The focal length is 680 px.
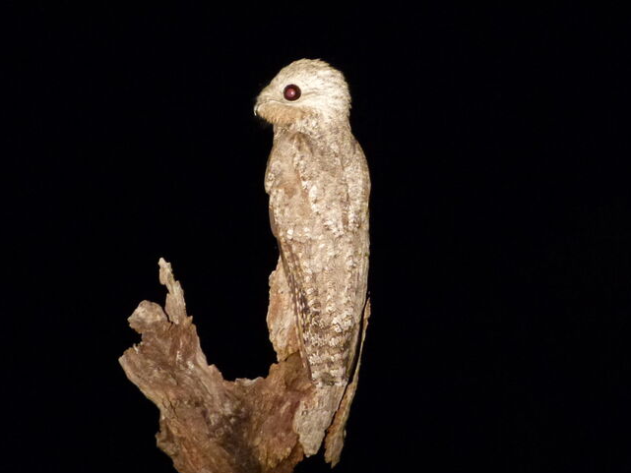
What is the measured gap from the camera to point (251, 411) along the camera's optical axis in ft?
9.99

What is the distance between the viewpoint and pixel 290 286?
296 centimetres

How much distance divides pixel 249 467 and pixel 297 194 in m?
1.21

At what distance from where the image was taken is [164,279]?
120 inches

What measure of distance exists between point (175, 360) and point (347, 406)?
805 mm

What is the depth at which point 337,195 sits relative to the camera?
9.62ft

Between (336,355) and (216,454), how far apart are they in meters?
0.70

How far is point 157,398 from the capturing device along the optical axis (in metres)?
3.01

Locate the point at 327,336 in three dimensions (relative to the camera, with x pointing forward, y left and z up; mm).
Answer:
(2865, -50, -422)

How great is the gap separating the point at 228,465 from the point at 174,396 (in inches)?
15.0

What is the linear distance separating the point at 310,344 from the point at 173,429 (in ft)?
2.40

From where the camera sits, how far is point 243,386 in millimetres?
3068

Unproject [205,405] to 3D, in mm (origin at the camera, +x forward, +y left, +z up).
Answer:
(3023, 487, -748)

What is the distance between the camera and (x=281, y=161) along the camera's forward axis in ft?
9.80

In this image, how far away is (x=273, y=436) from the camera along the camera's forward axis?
9.85 feet

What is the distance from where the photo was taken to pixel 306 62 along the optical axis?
3.07 meters

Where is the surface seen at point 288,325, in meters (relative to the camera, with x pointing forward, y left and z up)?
(3.11, 0.12, -0.41)

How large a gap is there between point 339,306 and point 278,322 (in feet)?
1.23
